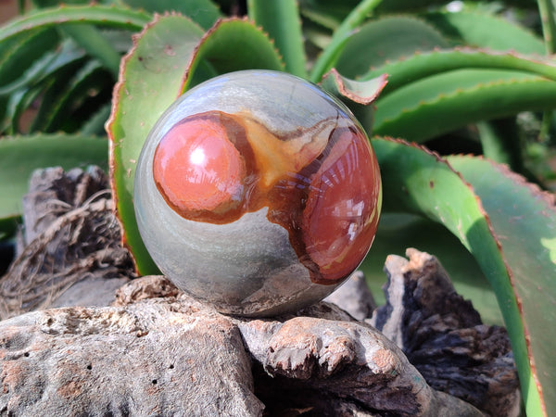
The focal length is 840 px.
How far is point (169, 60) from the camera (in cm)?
33.5
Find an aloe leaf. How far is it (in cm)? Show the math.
Pixel: (144, 109)
Opposite edges: (138, 267), (166, 17)
Size in the image = sqrt((166 - 138)^2 + (267 - 17)^2) = 252 px
Real size: about 9.4 cm
Depth = focal length * real size / size in the image = 840 * 9.4 / 252 = 31.3 cm
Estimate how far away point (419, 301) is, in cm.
31.0
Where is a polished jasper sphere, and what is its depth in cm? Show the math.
Pixel: (257, 193)
Opposite edges: (140, 159), (375, 228)
Size in the image = sqrt((375 - 140)^2 + (228 - 159)^2) = 245 px
Real size: about 7.1 cm
Depth = focal length * real size / size in the image = 840 * 7.1 / 245 = 24.3 cm
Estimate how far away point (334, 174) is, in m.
0.243
